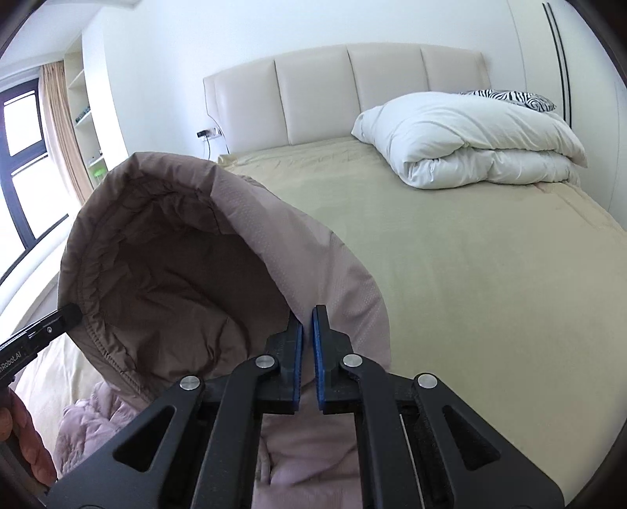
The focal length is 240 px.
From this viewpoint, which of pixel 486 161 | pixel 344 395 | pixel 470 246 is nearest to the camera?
pixel 344 395

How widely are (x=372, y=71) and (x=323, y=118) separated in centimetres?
40.1

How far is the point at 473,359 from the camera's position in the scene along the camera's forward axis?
0.693ft

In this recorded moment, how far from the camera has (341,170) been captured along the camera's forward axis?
2.636 ft

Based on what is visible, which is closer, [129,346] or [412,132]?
[129,346]

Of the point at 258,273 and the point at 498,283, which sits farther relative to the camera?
the point at 498,283

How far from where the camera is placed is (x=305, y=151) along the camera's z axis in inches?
44.73

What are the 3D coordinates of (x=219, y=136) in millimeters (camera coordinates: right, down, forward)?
(-613, -833, 1507)

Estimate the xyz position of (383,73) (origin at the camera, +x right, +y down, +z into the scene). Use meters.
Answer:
(0.418, -0.980, 1.002)

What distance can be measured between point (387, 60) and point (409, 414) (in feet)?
4.867

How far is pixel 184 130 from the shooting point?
1.513 m

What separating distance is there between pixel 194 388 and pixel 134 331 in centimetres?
14.3

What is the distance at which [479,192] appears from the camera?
0.503m

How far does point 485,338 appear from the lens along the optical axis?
0.225 metres

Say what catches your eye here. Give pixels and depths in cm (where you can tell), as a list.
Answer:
- jacket [314, 242]
- folded white duvet [478, 145]: 45.6 cm
- zebra pillow [509, 95]

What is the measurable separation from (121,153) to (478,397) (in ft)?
6.978

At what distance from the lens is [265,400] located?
0.062m

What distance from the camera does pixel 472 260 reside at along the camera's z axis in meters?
0.336
